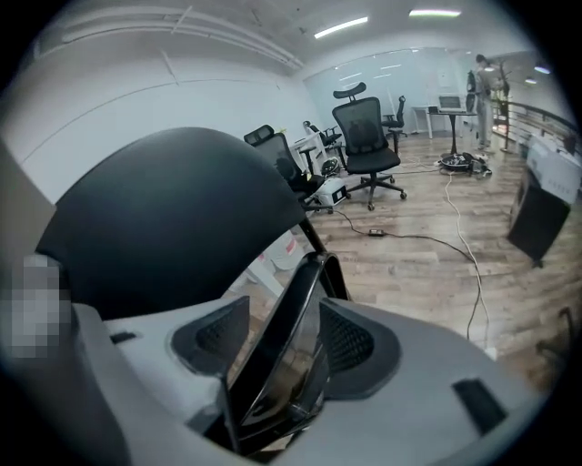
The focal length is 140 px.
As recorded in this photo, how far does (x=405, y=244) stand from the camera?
83.2cm

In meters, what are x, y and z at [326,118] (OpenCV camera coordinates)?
(1.396, -3.624, 3.522)

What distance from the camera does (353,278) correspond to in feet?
2.85

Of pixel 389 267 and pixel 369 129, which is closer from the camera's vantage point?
pixel 389 267

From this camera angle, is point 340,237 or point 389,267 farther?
point 340,237

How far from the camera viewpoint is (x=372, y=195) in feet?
4.19

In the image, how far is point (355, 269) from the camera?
909 millimetres

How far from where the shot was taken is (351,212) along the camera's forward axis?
138.2 cm

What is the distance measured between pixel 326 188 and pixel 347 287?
1.13m

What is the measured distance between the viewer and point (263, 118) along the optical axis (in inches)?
78.63

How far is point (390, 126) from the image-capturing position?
2662mm

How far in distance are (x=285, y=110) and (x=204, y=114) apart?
2.28m

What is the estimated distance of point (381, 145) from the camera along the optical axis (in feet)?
3.88

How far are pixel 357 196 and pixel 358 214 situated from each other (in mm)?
377

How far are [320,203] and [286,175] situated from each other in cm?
57.5

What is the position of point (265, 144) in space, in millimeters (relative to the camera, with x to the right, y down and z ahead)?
(-189, -1033, 1437)

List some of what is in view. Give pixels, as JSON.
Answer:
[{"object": "black backrest", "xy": [167, 214]}]

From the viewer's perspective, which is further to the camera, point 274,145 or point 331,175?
point 331,175
